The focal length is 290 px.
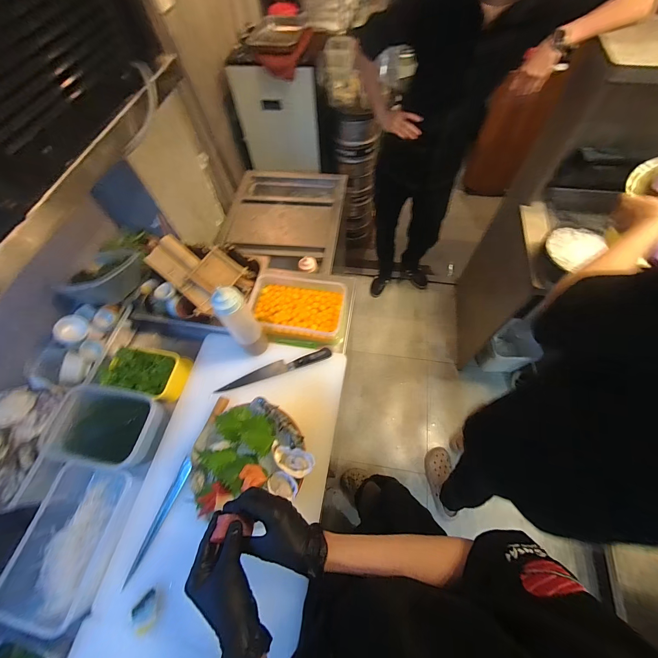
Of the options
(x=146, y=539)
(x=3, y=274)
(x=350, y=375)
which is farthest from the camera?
(x=350, y=375)

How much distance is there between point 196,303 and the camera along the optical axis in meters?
0.769

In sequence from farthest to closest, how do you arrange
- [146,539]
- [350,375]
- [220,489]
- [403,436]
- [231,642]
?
[350,375]
[403,436]
[146,539]
[220,489]
[231,642]

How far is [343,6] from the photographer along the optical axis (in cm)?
192.0

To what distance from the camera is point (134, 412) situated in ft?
2.236

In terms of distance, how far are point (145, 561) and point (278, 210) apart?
1.187 meters

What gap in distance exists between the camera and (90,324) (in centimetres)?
77.7

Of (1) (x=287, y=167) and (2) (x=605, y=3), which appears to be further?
(1) (x=287, y=167)

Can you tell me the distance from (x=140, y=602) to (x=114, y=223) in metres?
0.982

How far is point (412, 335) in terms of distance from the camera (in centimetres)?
184.7

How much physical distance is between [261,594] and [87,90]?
2.901ft

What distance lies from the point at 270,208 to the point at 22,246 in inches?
40.37

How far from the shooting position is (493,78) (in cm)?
96.9

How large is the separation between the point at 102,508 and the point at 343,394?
4.129 ft

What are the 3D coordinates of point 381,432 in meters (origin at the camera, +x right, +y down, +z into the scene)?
(0.303, 0.592, 1.655)

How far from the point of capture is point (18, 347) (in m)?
0.704

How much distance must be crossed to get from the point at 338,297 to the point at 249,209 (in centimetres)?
72.0

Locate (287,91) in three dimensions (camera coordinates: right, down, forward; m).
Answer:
(-0.198, -1.145, 1.392)

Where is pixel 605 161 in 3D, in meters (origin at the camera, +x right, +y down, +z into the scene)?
(1.035, -0.627, 1.082)

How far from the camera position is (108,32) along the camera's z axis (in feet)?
1.329

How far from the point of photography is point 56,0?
1.135ft

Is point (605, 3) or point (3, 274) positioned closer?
point (3, 274)

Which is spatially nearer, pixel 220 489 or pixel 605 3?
pixel 220 489
